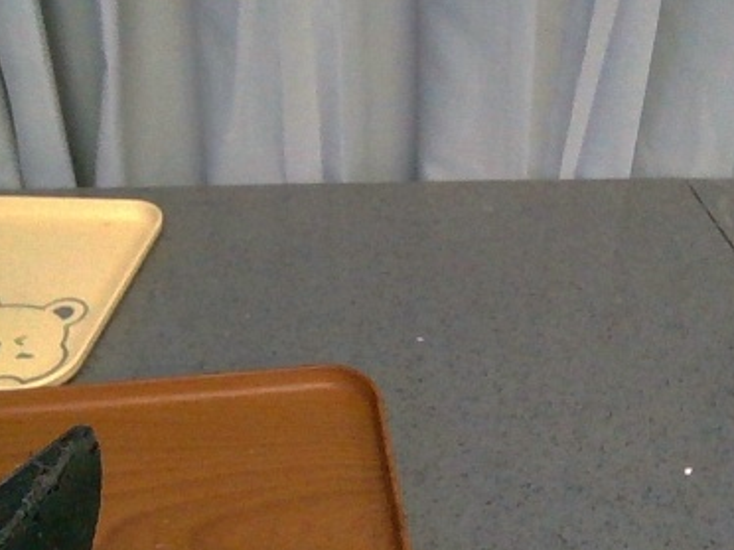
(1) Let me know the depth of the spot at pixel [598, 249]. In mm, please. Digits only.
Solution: 597
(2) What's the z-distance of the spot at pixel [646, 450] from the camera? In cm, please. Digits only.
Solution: 42.4
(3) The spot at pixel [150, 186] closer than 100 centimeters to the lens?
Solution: yep
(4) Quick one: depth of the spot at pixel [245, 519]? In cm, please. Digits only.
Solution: 38.4
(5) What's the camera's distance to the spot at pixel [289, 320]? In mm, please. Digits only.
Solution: 525
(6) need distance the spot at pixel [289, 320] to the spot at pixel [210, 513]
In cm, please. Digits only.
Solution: 16.5
